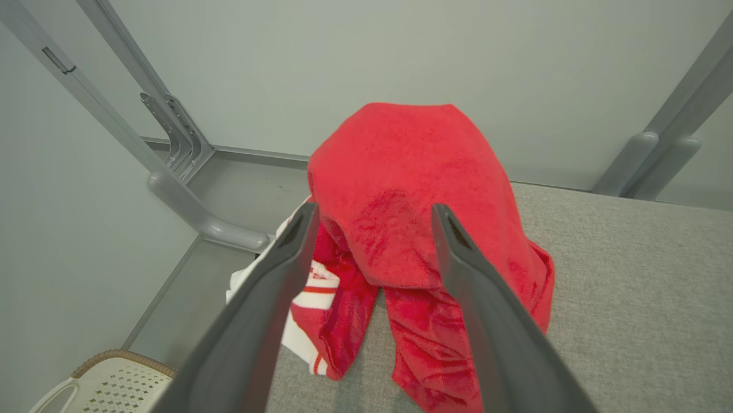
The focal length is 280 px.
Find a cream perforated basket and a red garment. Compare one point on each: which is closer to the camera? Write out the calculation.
Cream perforated basket: pixel (105, 387), depth: about 41.7 cm
Red garment: pixel (401, 171), depth: about 14.5 cm
Comparison: 14.5 < 41.7
Closer to the camera: red garment
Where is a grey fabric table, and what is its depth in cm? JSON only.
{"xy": [629, 276], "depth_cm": 18.2}
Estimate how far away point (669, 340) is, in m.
0.154
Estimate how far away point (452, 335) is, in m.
0.141
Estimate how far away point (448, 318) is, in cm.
14.4
